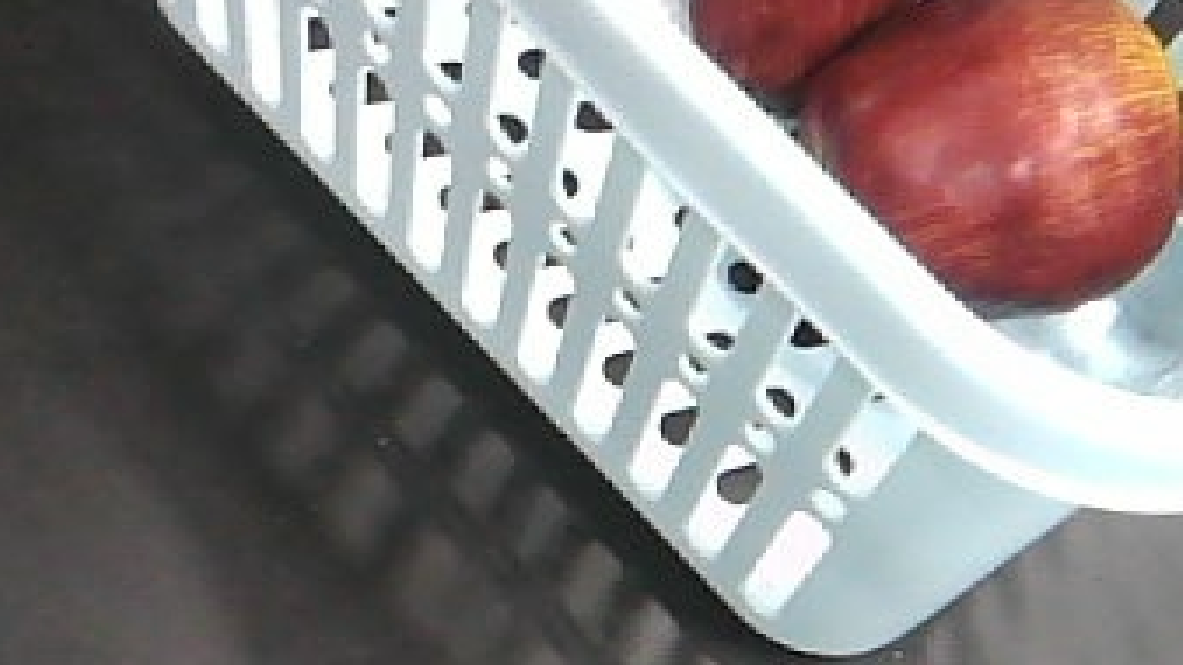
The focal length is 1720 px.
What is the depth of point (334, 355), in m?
0.36
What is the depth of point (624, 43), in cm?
23.0
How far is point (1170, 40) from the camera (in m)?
0.41
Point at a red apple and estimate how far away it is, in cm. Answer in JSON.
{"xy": [1002, 120], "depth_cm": 34.1}
